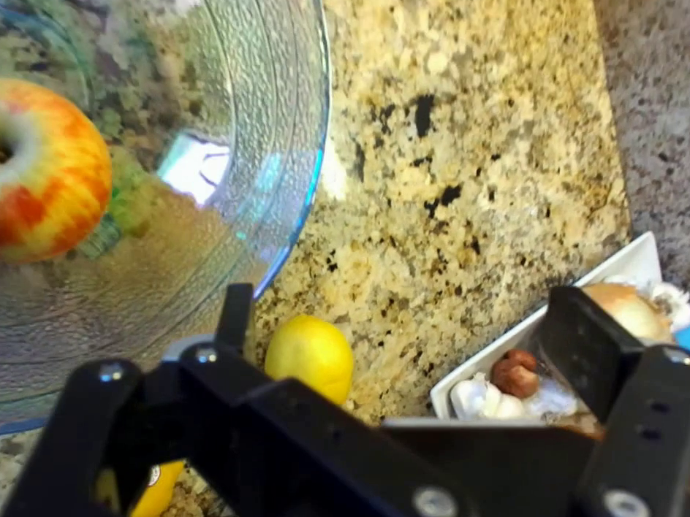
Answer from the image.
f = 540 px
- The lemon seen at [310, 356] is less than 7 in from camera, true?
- no
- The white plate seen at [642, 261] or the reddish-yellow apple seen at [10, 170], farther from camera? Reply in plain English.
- The white plate lies farther out.
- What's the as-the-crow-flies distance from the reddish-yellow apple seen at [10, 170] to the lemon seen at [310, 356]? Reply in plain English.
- Just about 7.6 in.
